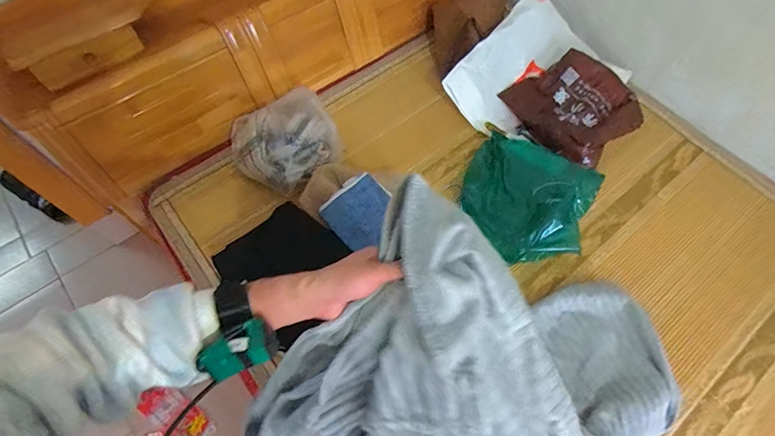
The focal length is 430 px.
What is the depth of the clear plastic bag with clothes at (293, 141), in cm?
121.9
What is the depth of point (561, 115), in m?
1.225
